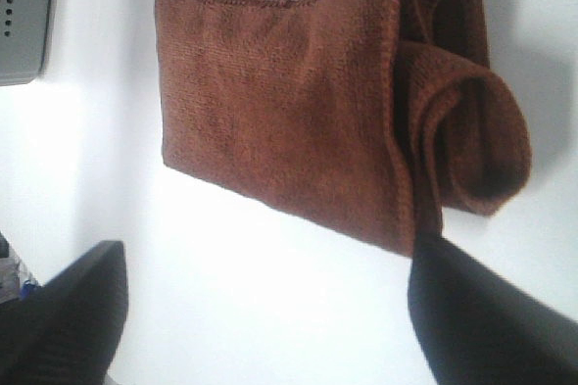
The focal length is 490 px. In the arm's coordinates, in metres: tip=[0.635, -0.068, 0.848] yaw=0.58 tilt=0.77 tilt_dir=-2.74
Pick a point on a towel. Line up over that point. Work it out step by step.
Towel: pixel (323, 95)
Spot straight below the gripper: (449, 175)
Gap right in the image ~ -0.027 m
Gap up in the image ~ 0.036 m
Image right, in the arm's axes = (cos(yaw), sin(yaw)) = (cos(0.58), sin(0.58)) = (0.836, 0.548)
Image up, in the arm's axes = (-sin(yaw), cos(yaw)) = (-0.548, 0.836)
Move = gap right * image right + gap up * image up = -0.027 * (0.836, 0.548) + 0.036 * (-0.548, 0.836) = (-0.042, 0.015) m
Target = tip + move = (0.635, -0.068) + (-0.042, 0.015) = (0.593, -0.053) m
Distance to move = sqrt((-0.042)**2 + 0.015**2) = 0.045 m
Lined up to begin with (within 0.02 m)? 0.045 >= 0.02, so no
